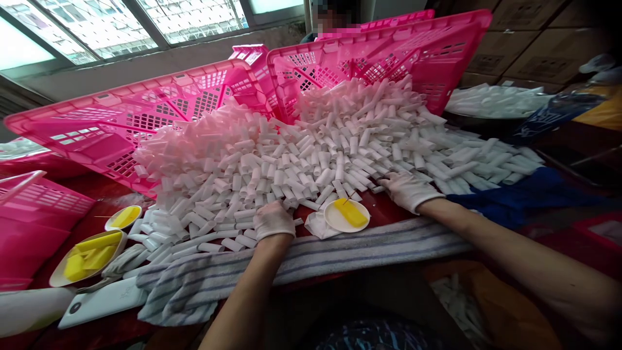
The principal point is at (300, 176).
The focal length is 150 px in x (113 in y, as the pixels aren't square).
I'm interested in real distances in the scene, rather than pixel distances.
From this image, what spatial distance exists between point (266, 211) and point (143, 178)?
39.7cm

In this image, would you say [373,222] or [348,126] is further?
[348,126]

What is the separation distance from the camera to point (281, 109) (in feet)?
1.59

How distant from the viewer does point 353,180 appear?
0.41 meters

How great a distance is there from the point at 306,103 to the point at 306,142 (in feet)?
0.69

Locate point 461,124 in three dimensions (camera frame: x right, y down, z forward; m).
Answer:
(0.546, -0.233, 0.518)

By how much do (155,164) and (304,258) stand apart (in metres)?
0.53

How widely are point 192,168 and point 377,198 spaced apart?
0.54 metres

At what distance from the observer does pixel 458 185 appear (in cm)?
37.3

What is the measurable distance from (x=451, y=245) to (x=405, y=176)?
18.4 centimetres

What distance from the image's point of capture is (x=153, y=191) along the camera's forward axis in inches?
17.20

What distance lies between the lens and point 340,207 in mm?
364

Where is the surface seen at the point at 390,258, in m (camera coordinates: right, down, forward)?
(0.167, 0.206, 0.286)

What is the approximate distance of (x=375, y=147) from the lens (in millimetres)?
434

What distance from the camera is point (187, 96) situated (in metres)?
0.48

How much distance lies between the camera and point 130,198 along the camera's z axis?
564mm

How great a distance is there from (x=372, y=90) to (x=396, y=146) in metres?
0.28

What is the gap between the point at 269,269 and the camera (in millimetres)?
253

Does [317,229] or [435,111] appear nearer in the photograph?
[317,229]

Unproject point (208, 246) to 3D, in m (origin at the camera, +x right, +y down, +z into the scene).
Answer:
(-0.218, 0.218, 0.357)

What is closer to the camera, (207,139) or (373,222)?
(373,222)

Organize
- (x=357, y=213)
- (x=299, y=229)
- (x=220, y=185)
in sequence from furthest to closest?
(x=220, y=185), (x=299, y=229), (x=357, y=213)

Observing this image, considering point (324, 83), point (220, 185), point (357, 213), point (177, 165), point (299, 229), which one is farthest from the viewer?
point (324, 83)
